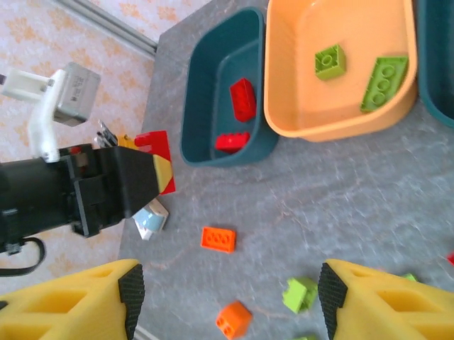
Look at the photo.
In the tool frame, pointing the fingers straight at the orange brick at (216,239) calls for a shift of 2.1 cm left and 21.7 cm down.
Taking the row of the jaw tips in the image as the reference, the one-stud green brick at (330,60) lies above it.
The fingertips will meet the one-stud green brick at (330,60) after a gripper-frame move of 12.8 cm right, 4.2 cm up and 30.9 cm forward.
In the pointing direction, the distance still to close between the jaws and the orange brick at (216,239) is 27.2 cm.
